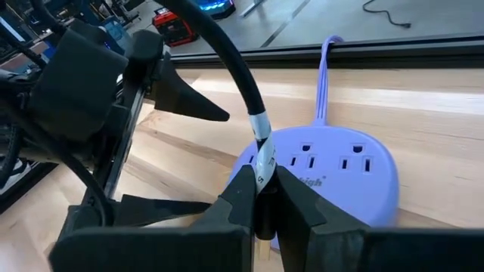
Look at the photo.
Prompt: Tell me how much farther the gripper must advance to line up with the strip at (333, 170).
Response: 0.036 m

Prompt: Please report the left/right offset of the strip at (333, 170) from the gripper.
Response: right by 0.046 m

